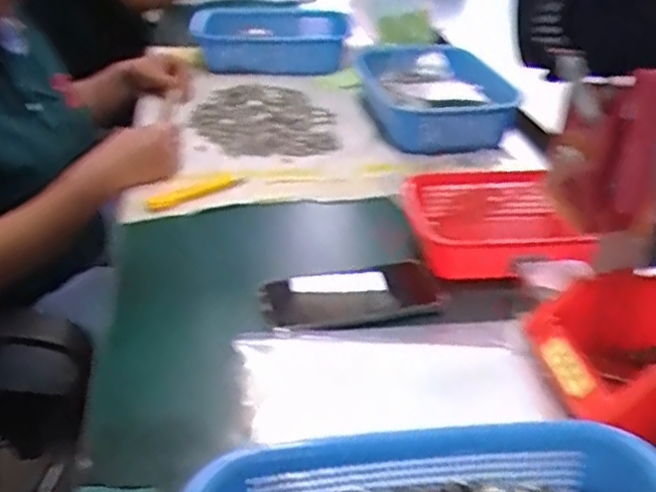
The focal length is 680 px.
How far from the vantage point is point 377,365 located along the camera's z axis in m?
0.523

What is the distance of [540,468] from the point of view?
43.0 cm

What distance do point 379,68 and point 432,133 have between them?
0.215m

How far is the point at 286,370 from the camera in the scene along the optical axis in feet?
1.660

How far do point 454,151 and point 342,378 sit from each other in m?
0.522

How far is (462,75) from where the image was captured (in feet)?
3.534

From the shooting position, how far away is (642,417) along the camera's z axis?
468 mm

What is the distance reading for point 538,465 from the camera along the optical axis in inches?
16.92

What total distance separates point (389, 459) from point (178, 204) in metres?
0.465

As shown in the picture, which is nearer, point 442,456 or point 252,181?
point 442,456

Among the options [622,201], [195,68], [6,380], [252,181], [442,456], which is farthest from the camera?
[195,68]

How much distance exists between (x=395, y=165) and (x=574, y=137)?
15.67 inches

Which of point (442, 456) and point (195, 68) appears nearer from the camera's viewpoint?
point (442, 456)

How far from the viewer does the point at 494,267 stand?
0.694m

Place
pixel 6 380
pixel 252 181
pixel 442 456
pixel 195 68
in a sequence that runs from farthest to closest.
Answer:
pixel 195 68 > pixel 6 380 > pixel 252 181 > pixel 442 456

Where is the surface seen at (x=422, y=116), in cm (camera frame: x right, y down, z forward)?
(13.0, -17.7, 93.0)

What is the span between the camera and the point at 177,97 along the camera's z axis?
102.7 cm

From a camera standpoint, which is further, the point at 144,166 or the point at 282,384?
the point at 144,166

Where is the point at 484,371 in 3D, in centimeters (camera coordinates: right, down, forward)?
(12.3, 9.9, 53.6)

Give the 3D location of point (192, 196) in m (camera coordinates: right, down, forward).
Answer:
(-0.160, -0.059, 0.804)

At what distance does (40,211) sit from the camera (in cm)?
84.3

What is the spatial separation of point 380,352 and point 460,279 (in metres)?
0.201

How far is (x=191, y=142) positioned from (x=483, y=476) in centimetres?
66.8
